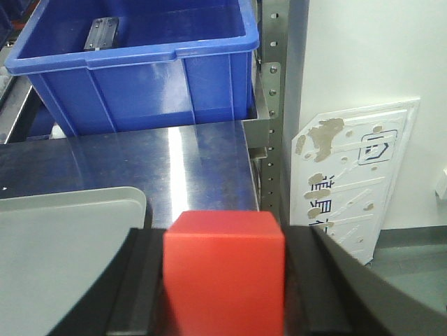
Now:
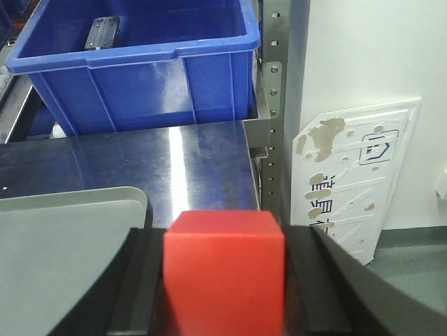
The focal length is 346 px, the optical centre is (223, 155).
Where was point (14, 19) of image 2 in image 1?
[13, 20]
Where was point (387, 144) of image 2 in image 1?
[386, 144]
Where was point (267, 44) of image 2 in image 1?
[266, 44]
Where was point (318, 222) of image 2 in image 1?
[318, 222]
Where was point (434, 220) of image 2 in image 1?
[433, 220]
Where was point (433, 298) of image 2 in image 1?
[432, 298]
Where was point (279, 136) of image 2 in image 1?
[278, 136]
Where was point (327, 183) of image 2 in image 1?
[326, 183]
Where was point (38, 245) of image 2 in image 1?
[38, 245]
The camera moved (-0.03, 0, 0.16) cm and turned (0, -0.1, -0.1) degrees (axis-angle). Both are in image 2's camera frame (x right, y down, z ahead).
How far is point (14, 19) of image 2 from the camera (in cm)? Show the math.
Same point in image 1: (13, 20)
Lens distortion: small
With the camera's turn undone = (13, 20) rotated by (0, 0.1, 0.1) degrees = (14, 20)
Shift in y = 20 - 19 = 1 px, too small to triangulate
Depth ≈ 87.4 cm
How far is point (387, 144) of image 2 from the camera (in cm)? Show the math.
Same point in image 1: (386, 144)
Lens distortion: small
With the camera's turn undone = (386, 144) rotated by (0, 0.1, 0.1) degrees = (387, 144)
Shift in x = 387 - 387 = 0 px, too small to triangulate
Depth ≈ 91.1 cm
